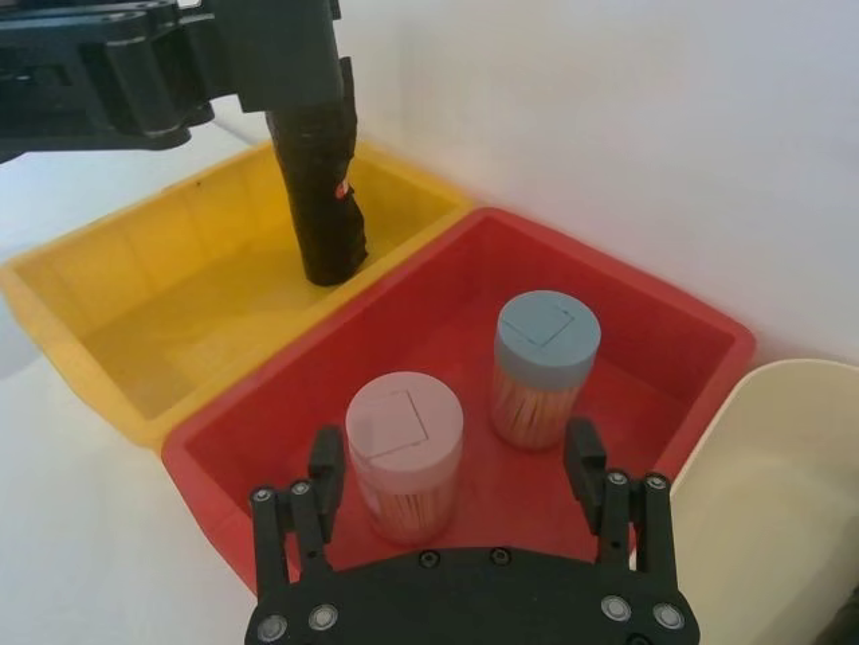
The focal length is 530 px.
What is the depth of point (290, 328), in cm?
27.7
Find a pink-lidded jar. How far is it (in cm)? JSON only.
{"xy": [404, 417], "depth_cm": 22.4}
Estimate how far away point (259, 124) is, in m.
0.530
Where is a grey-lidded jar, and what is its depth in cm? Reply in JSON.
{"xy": [546, 335], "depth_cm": 25.4}
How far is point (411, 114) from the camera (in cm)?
37.5
